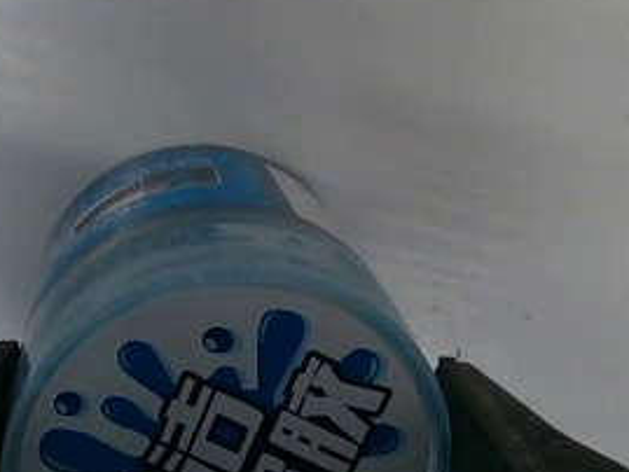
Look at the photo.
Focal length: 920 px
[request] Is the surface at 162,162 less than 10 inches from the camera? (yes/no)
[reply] Yes.
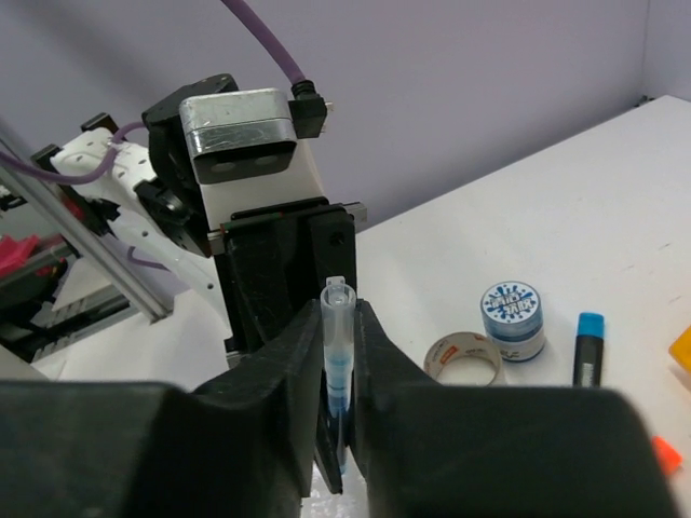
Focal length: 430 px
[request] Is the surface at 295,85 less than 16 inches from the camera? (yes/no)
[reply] Yes.
